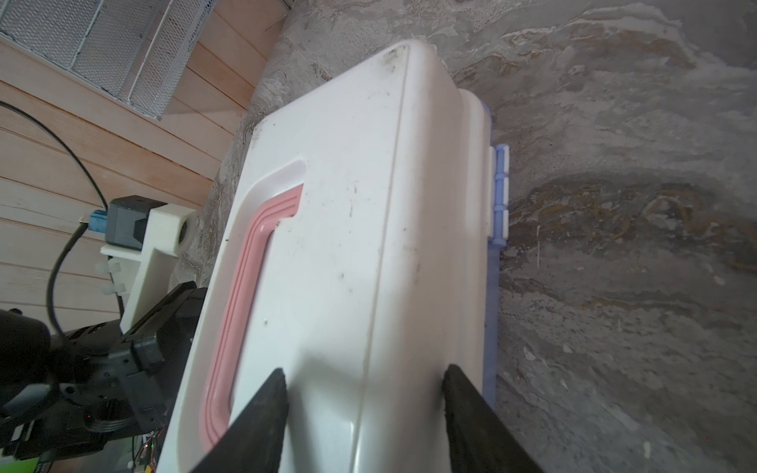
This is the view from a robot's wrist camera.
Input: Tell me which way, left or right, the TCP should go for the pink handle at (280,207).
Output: Left.
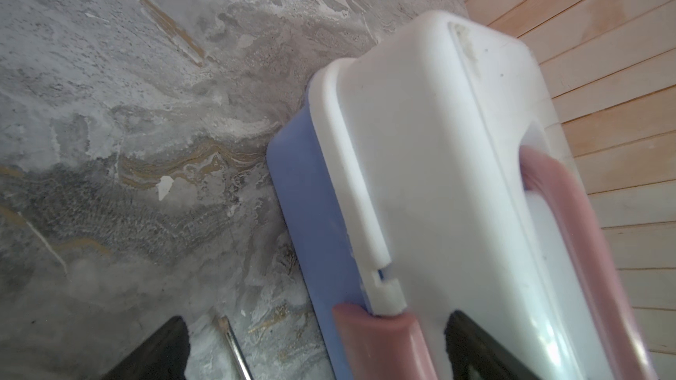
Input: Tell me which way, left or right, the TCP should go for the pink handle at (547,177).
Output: Right.
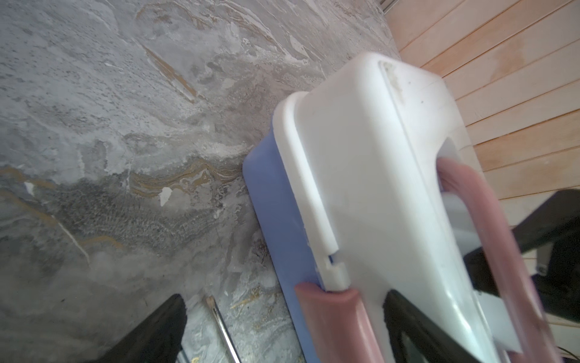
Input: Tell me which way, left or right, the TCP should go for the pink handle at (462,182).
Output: Right.
